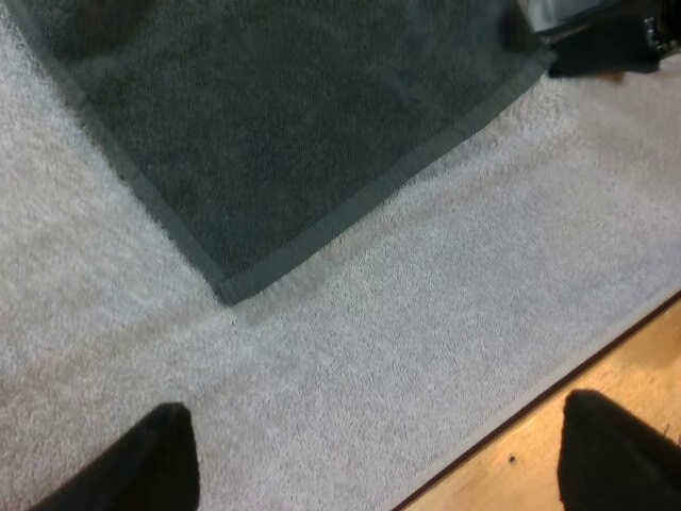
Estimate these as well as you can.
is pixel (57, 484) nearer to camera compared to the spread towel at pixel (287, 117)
Yep

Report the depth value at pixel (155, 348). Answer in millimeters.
Roughly 326 millimeters

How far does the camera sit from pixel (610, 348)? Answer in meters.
Roughly 0.427 meters

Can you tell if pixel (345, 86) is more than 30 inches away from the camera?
Nope

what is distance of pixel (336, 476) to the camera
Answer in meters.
Roughly 0.349 meters

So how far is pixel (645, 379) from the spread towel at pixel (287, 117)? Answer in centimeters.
Roughly 28.7 centimeters

